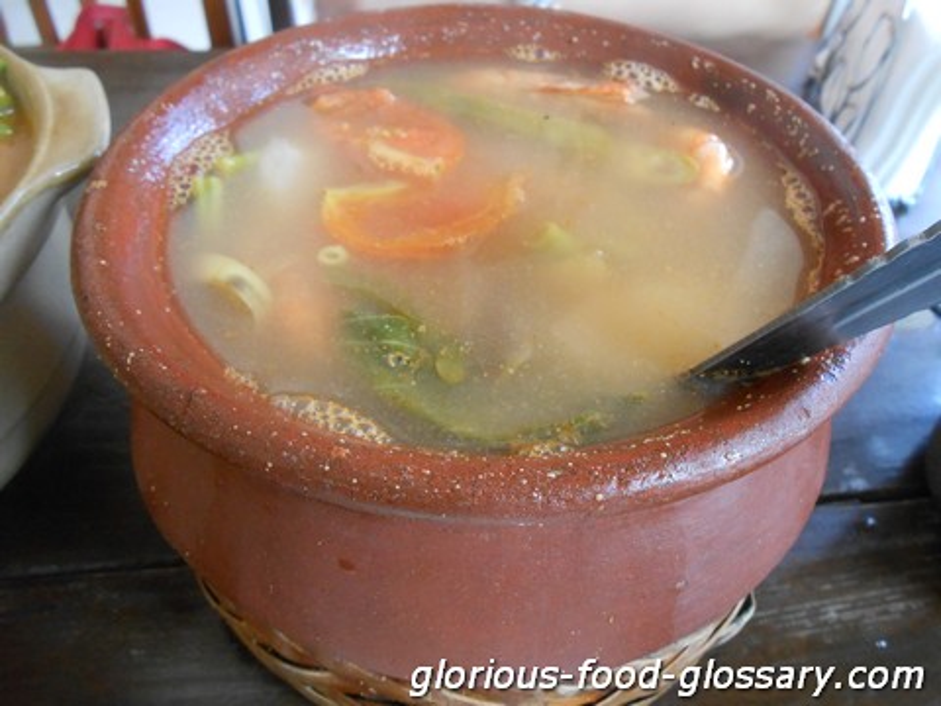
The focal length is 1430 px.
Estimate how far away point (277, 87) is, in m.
0.467
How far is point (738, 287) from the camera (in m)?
0.414
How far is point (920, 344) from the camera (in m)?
0.517
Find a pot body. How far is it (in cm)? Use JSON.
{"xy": [469, 565], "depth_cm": 34.8}
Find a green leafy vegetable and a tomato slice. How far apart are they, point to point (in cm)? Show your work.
Green leafy vegetable: at (444, 381), depth ≈ 38.4 cm
Tomato slice: at (418, 216), depth ≈ 43.8 cm
Offset across the image ≈ 5.0 cm
Depth offset = 43.8 - 38.4 = 5.4 cm
Straight-line distance = sqrt(offset across the image^2 + depth offset^2) = sqrt(5.0^2 + 5.4^2) = 7.4 cm
